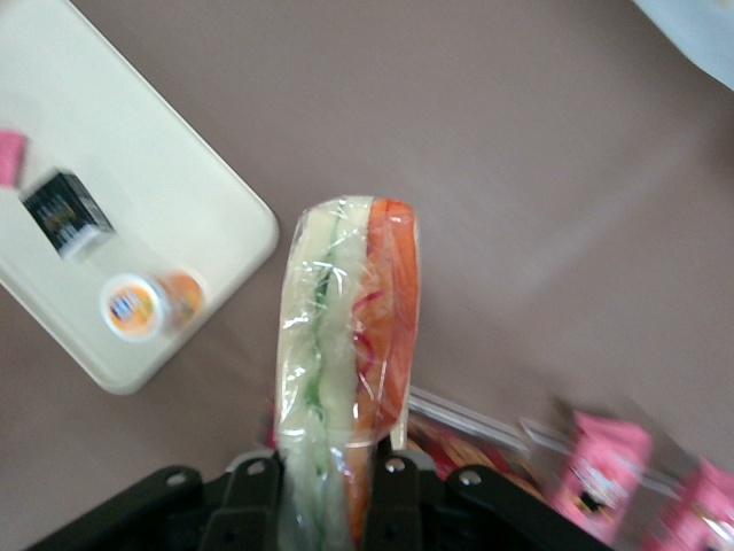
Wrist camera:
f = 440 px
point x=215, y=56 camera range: 44.4 cm
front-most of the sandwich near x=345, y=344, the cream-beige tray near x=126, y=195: the sandwich
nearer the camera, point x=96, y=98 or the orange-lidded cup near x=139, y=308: the orange-lidded cup near x=139, y=308
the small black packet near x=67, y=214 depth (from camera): 43.8 cm
